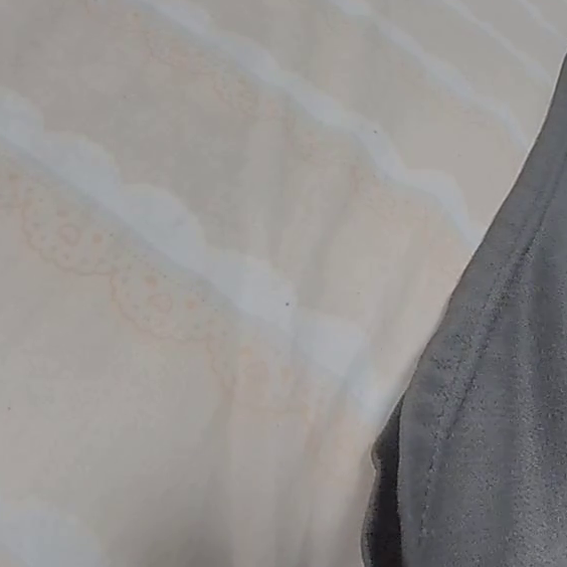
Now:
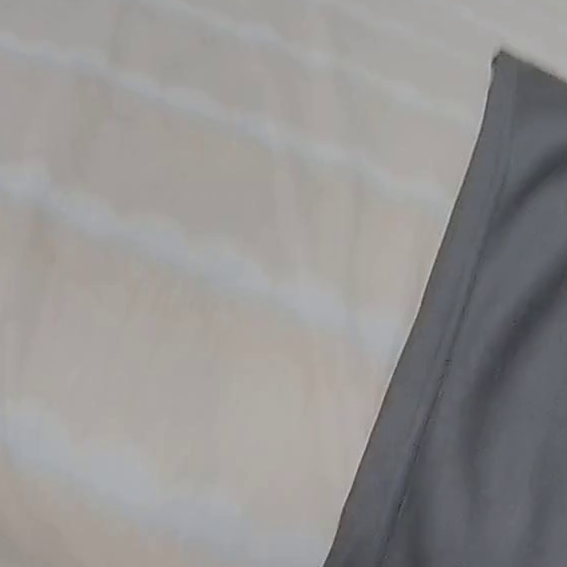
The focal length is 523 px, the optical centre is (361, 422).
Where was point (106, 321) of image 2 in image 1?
out of view
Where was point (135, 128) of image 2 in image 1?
[105, 29]
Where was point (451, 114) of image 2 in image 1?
[489, 106]
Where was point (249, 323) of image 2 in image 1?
[165, 303]
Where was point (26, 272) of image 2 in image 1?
out of view
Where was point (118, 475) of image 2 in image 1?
out of view
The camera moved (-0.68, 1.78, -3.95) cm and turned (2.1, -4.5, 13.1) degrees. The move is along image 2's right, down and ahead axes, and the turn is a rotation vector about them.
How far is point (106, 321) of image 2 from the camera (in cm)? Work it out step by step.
In image 1: out of view, so can't triangulate
Depth by eye ~ 15.1 cm
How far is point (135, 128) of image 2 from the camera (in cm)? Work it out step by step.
In image 1: (105, 29)
Lens distortion: too large to triangulate
Depth by eye ~ 18.6 cm
